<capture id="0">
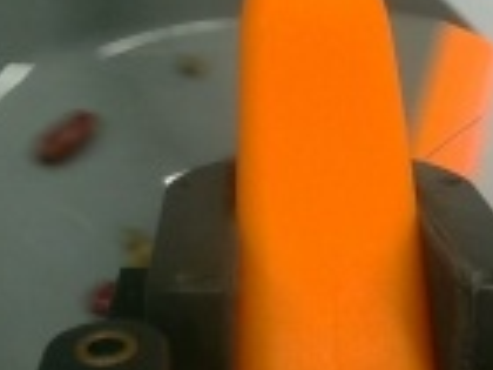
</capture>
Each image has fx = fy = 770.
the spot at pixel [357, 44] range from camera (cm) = 11
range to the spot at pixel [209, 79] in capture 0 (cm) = 21
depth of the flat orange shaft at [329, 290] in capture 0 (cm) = 9
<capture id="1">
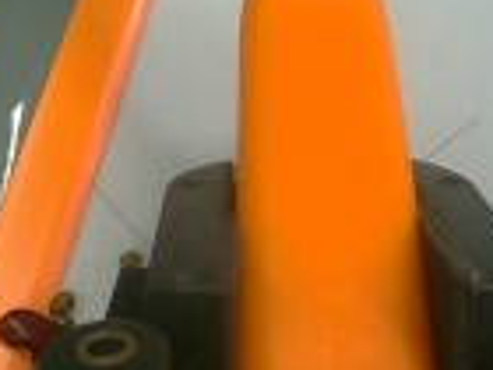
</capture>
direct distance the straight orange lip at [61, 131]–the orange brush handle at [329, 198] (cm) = 10
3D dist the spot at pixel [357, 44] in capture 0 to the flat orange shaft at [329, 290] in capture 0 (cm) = 4
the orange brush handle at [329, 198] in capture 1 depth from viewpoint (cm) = 9
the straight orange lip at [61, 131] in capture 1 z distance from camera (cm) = 18
